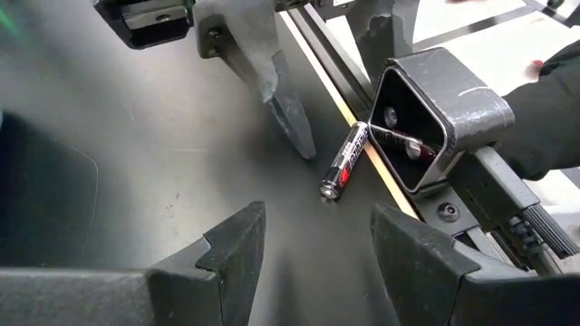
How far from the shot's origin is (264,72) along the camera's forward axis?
0.450 ft

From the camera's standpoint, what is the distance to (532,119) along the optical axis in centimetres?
38.5

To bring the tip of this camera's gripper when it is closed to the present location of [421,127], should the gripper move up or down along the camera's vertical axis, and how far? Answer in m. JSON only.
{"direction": "up", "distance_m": 0.033}

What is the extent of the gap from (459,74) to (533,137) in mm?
384

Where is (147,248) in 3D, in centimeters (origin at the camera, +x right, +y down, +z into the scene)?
(-7.2, 4.1, 14.5)

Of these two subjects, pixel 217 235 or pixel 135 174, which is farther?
pixel 135 174

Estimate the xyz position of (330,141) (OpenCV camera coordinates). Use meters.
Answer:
(0.021, -0.014, 0.166)

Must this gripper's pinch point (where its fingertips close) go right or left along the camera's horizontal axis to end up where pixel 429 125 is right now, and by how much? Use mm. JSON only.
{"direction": "right", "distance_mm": 37}

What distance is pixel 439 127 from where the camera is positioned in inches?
3.78

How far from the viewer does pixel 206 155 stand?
17.2 centimetres

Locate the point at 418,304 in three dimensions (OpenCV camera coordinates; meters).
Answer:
(0.032, 0.035, 0.074)

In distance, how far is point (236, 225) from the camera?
83 millimetres

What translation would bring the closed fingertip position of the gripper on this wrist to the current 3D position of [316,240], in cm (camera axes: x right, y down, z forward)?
(0.1, 1.6, 2.9)

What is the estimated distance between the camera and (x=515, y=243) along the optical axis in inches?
3.82

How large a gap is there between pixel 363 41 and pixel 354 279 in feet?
0.412

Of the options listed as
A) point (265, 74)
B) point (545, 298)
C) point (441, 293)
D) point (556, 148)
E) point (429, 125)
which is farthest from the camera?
point (556, 148)

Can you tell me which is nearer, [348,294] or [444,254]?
[444,254]

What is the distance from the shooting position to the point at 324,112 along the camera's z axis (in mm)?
176

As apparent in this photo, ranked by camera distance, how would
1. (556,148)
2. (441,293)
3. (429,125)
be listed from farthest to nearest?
(556,148)
(429,125)
(441,293)

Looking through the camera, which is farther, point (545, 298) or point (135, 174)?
point (135, 174)

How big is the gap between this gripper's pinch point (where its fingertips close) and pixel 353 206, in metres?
0.040

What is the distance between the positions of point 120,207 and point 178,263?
0.389 ft

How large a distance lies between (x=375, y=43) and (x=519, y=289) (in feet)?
0.464

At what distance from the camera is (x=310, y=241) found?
0.139 meters

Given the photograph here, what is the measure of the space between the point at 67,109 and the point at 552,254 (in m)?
0.275

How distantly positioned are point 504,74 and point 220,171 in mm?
1323

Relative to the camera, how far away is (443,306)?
0.064m
